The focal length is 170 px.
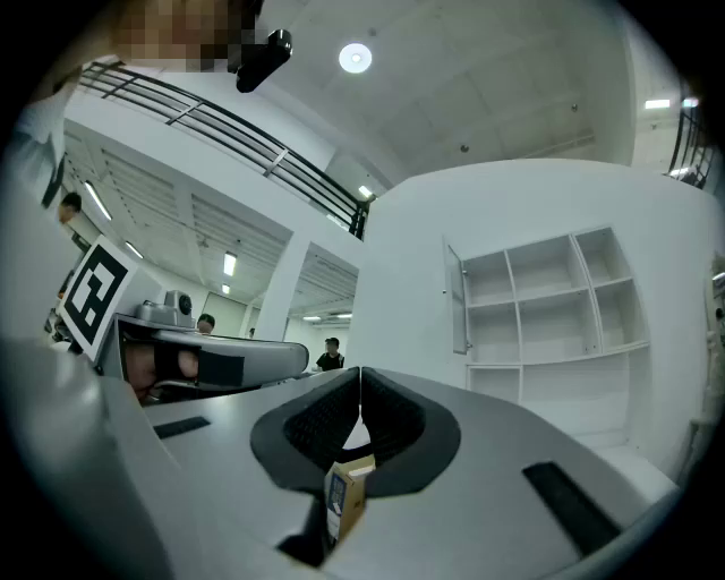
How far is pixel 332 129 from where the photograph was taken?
2417 mm

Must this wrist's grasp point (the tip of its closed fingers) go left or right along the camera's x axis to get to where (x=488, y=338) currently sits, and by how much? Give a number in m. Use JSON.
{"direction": "right", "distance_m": 0.797}

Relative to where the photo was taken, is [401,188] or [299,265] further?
[401,188]

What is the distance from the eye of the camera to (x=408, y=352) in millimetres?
1294

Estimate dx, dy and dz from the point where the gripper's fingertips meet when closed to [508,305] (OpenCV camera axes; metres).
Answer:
(0.792, 0.046, 0.660)

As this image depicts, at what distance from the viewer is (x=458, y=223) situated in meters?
1.38

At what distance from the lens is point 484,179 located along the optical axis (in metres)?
1.31

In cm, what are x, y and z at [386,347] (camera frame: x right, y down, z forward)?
(20.8, 53.5, 146.9)

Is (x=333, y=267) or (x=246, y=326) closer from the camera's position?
(x=333, y=267)

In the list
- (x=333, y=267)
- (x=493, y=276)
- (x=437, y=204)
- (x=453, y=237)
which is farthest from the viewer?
(x=333, y=267)

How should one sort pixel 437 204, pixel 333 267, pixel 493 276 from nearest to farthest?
pixel 493 276
pixel 437 204
pixel 333 267

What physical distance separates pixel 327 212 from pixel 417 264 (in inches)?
68.30

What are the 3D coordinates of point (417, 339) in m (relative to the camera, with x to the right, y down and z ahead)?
(0.425, 0.412, 1.286)

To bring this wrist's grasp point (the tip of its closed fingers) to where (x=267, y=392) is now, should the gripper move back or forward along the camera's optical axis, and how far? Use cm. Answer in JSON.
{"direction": "back", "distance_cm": 4.0}

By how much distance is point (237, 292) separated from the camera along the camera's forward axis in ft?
15.73

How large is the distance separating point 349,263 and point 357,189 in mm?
2335

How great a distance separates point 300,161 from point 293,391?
287.2 cm

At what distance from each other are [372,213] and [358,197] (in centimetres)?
102.3

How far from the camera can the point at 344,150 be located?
108.91 inches

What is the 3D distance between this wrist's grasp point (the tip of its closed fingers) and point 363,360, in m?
1.64

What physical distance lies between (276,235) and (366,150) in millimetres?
2496

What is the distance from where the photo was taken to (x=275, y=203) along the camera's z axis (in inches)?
61.69

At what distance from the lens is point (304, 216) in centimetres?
178.2

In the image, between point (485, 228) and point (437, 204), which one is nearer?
point (485, 228)

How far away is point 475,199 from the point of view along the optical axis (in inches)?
51.94

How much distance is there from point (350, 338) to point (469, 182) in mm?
2099

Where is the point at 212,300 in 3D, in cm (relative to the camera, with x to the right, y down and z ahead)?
(-515.1, 46.6, 472.5)
